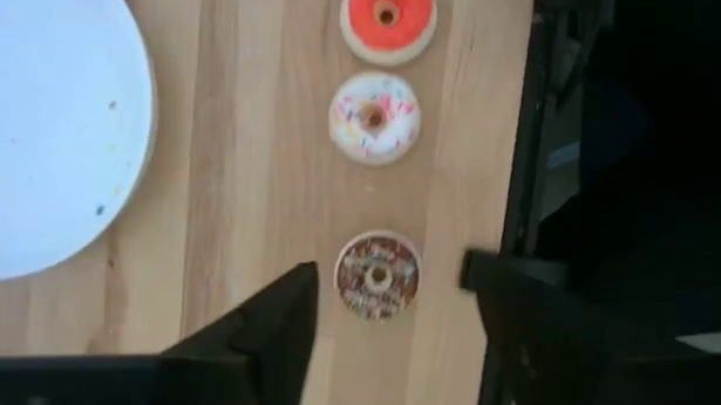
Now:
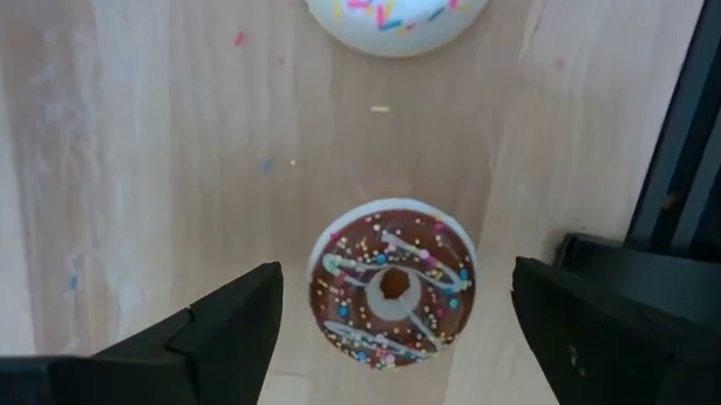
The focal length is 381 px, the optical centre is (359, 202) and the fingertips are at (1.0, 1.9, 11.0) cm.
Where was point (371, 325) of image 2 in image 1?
[368, 293]
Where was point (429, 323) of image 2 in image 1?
[397, 291]
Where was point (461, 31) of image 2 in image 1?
[404, 153]
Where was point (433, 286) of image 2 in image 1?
[397, 272]
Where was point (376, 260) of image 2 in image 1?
[369, 258]
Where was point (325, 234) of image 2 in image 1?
[344, 249]
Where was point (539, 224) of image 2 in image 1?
[454, 243]
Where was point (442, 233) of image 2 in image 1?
[400, 245]
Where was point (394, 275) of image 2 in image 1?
[378, 271]
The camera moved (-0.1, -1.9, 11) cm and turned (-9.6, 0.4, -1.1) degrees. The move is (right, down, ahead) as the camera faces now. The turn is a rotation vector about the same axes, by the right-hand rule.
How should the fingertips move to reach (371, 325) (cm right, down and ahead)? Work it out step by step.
In image 1: (368, 293)
Lens distortion: small
With the camera's turn undone = (368, 293) rotated by (9.6, -0.4, 1.1) degrees = (364, 228)
Disparity in y = 228 - 325 = -97 px
Pixels from centre = 228 - 202 = 26 px
Depth = (focal length * move down - pixels from centre * move ahead) / disparity = (381 * (-1.9) - 26 * 11) / (-97) = (-723.9 - 286) / (-97) = -1009.9 / (-97) = 10.4 cm
Right of the camera = (x - centre x) * depth / focal length = (371 - 359) * 10.4 / 381 = 0.3 cm
Down from the camera = (y - centre y) * depth / focal length = (325 - 202) * 10.4 / 381 = 3.4 cm
Offset = (right, down, depth) - fingertips = (0.3, 3.4, 10.4) - (1.0, 1.9, 11.0) = (-0.7, 1.5, -0.6) cm
Between the fingers? maybe
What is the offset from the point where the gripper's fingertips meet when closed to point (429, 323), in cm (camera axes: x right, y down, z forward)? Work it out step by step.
In image 1: (397, 291)
Lens distortion: small
With the camera's turn undone = (397, 291) rotated by (9.6, -0.4, 1.1) degrees = (392, 226)
Disparity in y = 226 - 323 = -97 px
Pixels from centre = 226 - 202 = 24 px
Depth = (focal length * move down - pixels from centre * move ahead) / disparity = (381 * (-1.9) - 24 * 11) / (-97) = (-723.9 - 264) / (-97) = -987.9 / (-97) = 10.2 cm
Right of the camera = (x - centre x) * depth / focal length = (429 - 359) * 10.2 / 381 = 1.9 cm
Down from the camera = (y - centre y) * depth / focal length = (323 - 202) * 10.2 / 381 = 3.2 cm
Offset = (right, down, depth) - fingertips = (1.9, 3.2, 10.2) - (1.0, 1.9, 11.0) = (0.9, 1.3, -0.8) cm
Between the fingers? maybe
